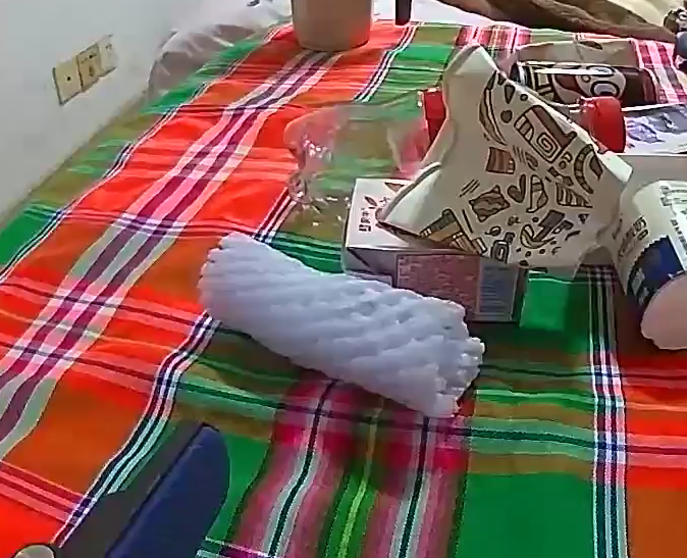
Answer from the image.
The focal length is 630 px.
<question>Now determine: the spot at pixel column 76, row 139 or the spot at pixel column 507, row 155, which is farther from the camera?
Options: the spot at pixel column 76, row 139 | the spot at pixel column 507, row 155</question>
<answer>the spot at pixel column 76, row 139</answer>
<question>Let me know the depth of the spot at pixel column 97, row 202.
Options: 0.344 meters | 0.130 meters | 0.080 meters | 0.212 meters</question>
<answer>0.344 meters</answer>
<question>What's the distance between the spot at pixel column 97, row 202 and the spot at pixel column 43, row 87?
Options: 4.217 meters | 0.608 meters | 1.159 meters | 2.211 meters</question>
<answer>1.159 meters</answer>
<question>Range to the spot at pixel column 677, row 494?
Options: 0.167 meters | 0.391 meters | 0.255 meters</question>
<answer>0.167 meters</answer>
